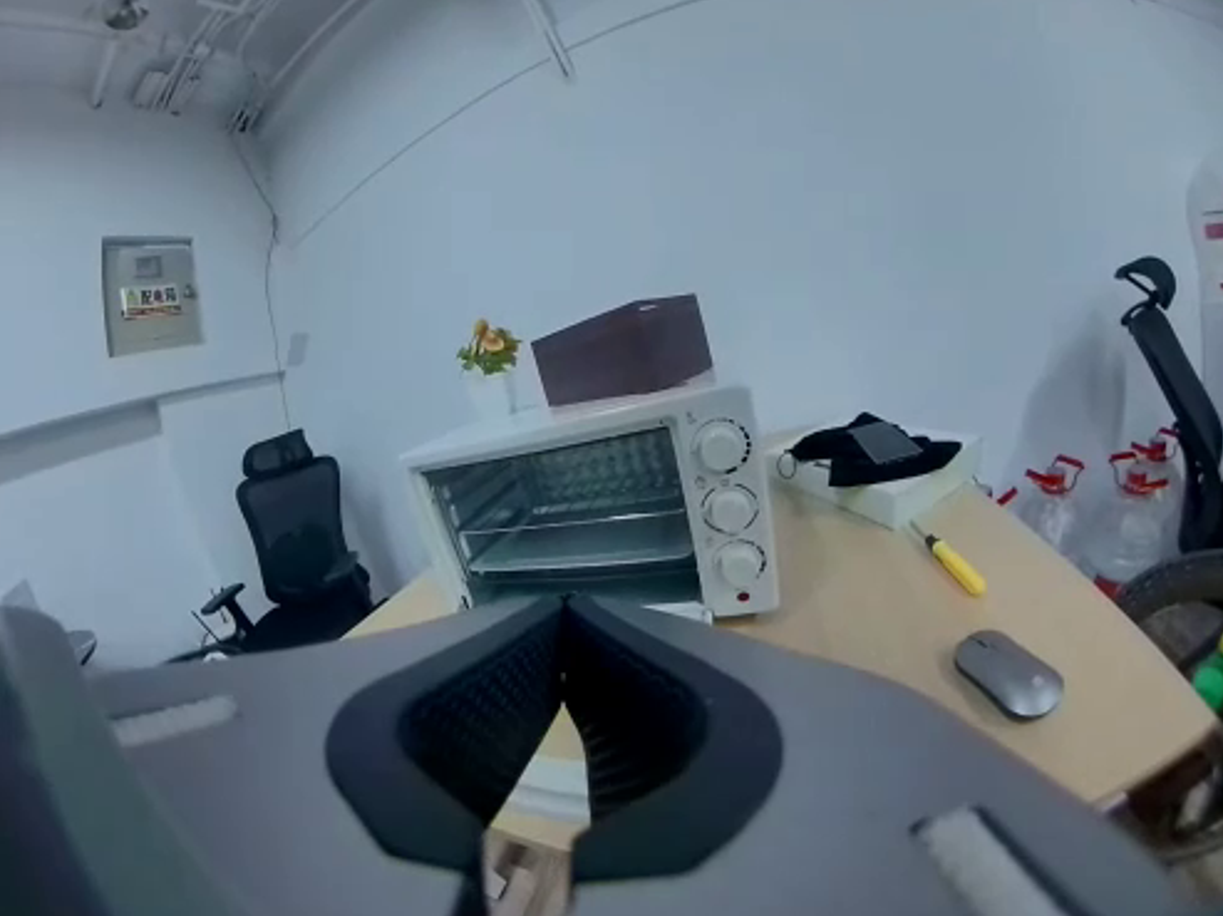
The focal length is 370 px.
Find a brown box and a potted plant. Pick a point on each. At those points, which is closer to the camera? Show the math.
Brown box: at (646, 348), depth ≈ 38.3 cm
Potted plant: at (489, 351), depth ≈ 56.3 cm
Comparison: 38.3 < 56.3
Answer: brown box
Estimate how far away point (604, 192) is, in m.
1.052
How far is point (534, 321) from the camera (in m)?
1.223
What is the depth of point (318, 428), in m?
1.740
